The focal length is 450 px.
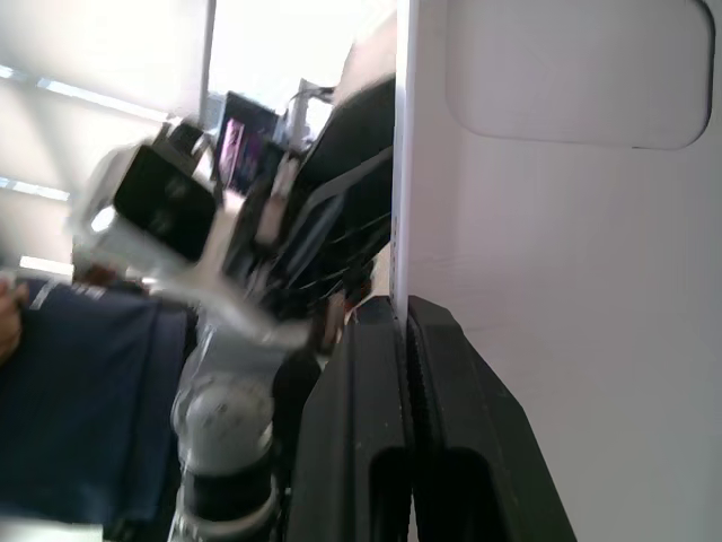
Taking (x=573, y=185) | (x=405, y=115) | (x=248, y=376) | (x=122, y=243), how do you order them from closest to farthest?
(x=405, y=115) < (x=573, y=185) < (x=122, y=243) < (x=248, y=376)

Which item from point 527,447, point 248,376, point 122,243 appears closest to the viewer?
point 527,447

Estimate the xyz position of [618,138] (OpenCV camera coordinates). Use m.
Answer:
(0.073, -0.037, 0.122)

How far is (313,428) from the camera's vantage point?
0.204 feet

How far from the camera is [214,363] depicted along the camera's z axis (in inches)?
9.63

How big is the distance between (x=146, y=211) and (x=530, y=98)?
0.433 ft

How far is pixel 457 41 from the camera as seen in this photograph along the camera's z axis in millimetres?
110

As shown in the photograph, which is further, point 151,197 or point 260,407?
point 260,407

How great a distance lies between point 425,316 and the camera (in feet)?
0.27

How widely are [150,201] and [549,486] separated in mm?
154

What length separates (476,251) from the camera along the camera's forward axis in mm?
109

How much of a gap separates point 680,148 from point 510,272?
0.07 meters

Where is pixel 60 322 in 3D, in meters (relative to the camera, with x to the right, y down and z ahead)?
(-0.604, 0.105, 0.904)

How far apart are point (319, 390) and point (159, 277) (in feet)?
0.42

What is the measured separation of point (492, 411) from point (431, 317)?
0.02 metres

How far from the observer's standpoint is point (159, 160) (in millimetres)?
165

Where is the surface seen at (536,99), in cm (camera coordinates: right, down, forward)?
(4.7, -4.5, 11.5)

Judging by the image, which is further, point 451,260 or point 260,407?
point 260,407

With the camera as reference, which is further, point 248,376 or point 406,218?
point 248,376

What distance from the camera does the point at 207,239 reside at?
174 millimetres

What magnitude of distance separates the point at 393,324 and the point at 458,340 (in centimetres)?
1.2

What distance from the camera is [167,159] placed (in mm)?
166

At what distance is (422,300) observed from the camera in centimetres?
8.8
